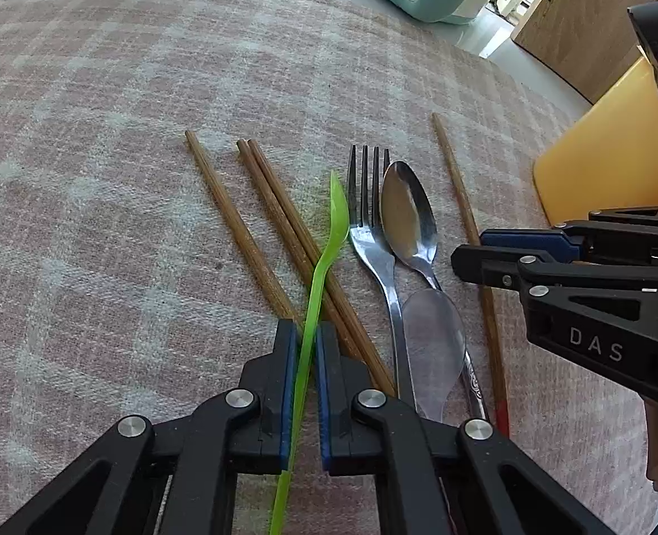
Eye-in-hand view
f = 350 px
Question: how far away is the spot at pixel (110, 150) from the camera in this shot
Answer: Approx. 5.1 inches

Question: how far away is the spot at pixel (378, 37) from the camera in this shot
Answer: Approx. 8.6 inches

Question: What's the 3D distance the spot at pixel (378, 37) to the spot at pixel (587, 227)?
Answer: Approx. 7.7 inches

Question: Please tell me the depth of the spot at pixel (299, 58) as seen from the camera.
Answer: Approx. 7.2 inches

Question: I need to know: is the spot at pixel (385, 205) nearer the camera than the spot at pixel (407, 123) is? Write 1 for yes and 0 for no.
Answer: 1

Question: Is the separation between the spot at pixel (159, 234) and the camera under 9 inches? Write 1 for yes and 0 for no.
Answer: 1

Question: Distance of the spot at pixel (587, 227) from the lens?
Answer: Approx. 5.3 inches

